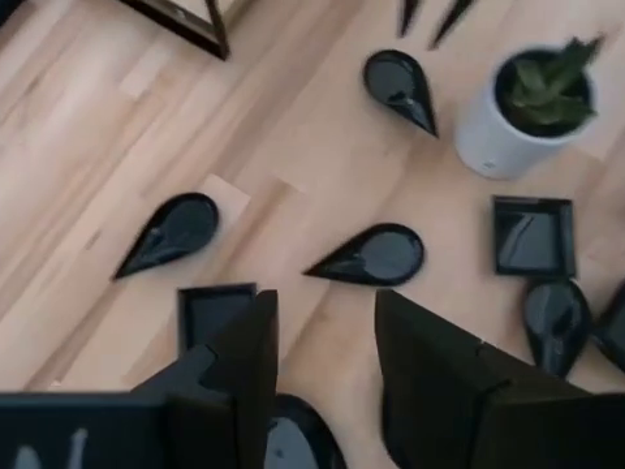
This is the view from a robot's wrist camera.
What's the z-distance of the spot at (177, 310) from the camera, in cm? 32.5 centimeters
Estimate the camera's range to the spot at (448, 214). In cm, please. 34.7 centimeters
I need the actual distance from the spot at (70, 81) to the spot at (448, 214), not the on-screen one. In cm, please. 35.1 centimeters
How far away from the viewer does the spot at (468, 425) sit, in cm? 6.3 centimeters
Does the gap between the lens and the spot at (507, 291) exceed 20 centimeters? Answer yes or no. yes
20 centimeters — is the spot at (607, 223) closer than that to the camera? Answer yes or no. no
